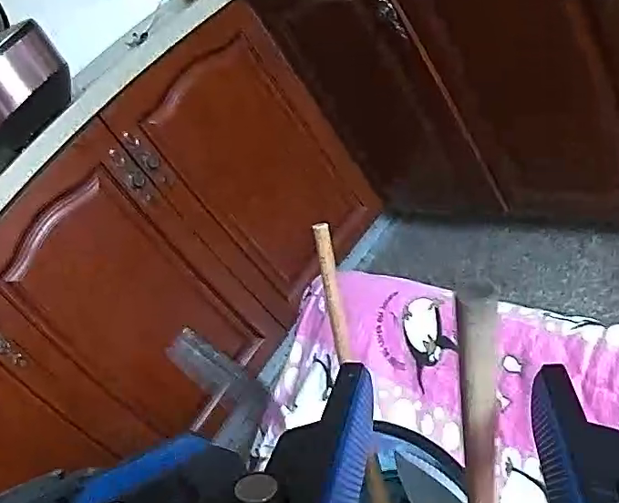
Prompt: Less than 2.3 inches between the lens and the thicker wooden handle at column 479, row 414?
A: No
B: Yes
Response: A

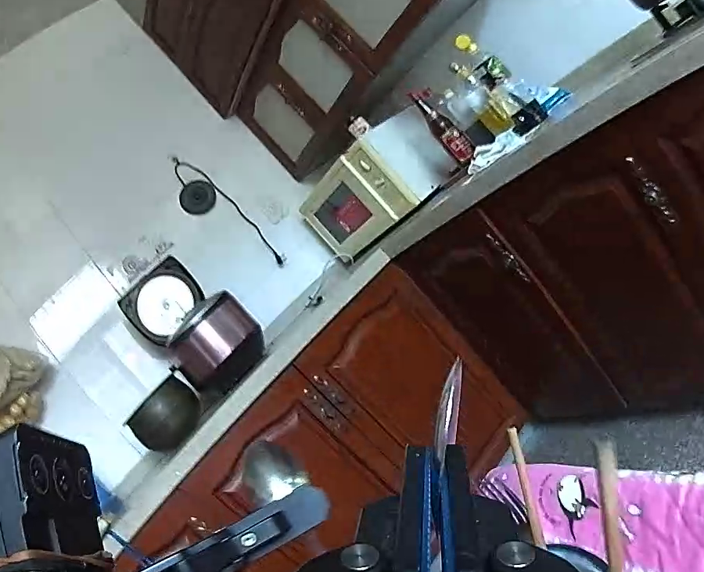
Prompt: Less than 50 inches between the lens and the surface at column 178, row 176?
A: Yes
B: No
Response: B

